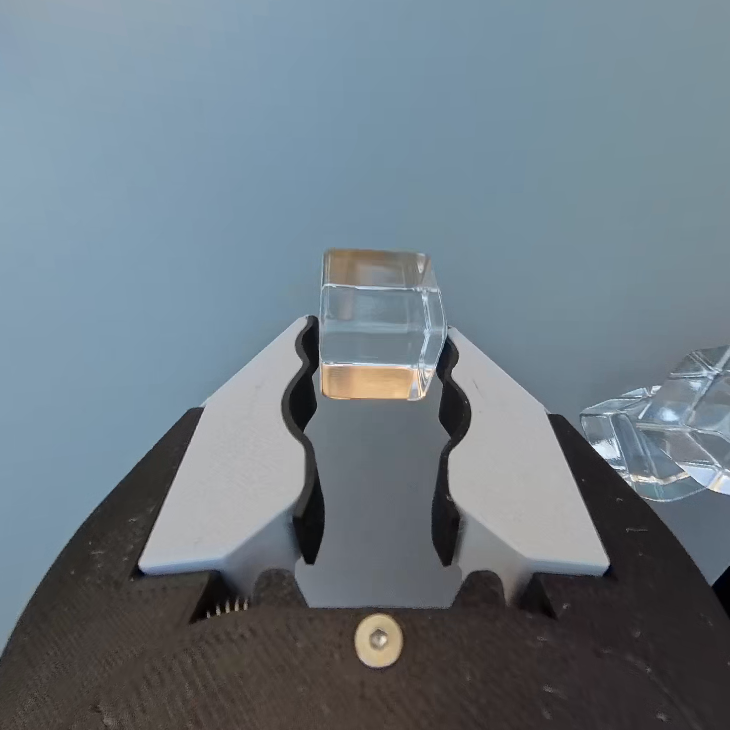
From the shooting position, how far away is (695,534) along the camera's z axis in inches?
7.03

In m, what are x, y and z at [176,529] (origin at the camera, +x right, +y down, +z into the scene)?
(-0.032, 0.028, 0.069)

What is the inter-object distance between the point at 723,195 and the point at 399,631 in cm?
26.0

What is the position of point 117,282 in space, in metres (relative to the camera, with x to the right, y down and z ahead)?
(-0.109, -0.036, 0.183)

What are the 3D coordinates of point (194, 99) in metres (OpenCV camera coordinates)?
(-0.079, -0.124, 0.192)

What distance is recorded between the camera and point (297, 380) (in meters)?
0.103

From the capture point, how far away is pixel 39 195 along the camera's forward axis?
18.5cm

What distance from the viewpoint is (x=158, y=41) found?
19.4 cm

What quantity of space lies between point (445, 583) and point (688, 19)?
31.2 cm

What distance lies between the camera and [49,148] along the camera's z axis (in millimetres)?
187

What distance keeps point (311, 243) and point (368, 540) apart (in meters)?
0.137

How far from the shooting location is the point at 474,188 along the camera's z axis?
193 mm

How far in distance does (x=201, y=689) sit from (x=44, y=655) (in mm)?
24

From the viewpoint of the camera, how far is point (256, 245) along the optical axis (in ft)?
0.612

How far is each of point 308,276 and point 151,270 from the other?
0.069m

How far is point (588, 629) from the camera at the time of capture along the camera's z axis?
53 mm

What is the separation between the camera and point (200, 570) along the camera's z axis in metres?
0.063

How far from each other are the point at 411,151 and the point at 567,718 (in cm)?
20.7
